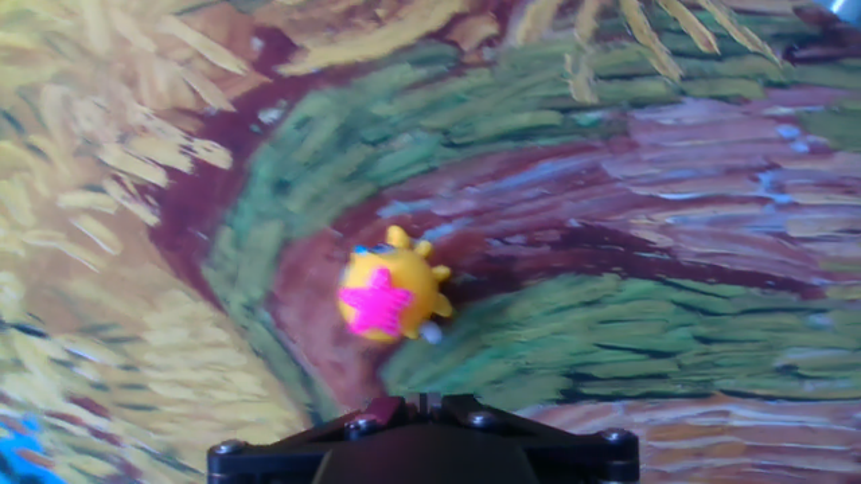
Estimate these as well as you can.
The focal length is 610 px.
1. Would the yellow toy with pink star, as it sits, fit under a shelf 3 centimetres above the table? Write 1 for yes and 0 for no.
0
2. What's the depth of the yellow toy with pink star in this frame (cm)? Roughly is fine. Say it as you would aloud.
twenty-six centimetres
